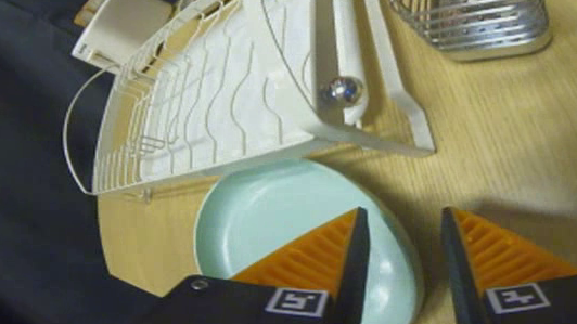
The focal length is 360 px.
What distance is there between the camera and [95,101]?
958mm

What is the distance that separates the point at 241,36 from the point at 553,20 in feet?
0.99

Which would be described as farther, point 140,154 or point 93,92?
point 93,92

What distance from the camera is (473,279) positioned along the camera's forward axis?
8.7 centimetres

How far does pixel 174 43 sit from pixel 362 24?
0.39 meters

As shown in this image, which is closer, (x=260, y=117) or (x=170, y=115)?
(x=260, y=117)

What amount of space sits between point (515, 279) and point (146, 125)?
0.49 m

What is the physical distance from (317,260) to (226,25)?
1.203 ft

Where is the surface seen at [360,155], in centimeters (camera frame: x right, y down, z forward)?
(4.5, -0.4, 22.0)

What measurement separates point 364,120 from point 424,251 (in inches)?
4.00

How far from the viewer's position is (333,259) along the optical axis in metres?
0.11

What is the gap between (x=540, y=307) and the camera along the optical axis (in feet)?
0.19

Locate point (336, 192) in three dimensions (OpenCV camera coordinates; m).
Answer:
(0.028, 0.021, 0.212)

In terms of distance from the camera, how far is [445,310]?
161 mm

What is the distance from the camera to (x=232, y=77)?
13.81 inches

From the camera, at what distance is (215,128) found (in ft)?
1.17

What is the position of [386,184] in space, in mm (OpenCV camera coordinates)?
(56, 16, 201)

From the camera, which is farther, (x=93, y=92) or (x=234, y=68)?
(x=93, y=92)

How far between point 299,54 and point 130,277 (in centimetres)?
39.5

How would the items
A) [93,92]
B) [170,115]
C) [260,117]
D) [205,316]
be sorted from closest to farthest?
[205,316]
[260,117]
[170,115]
[93,92]

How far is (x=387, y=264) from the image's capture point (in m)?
0.18

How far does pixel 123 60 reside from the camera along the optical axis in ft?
1.87

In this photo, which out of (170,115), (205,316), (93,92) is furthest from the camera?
(93,92)
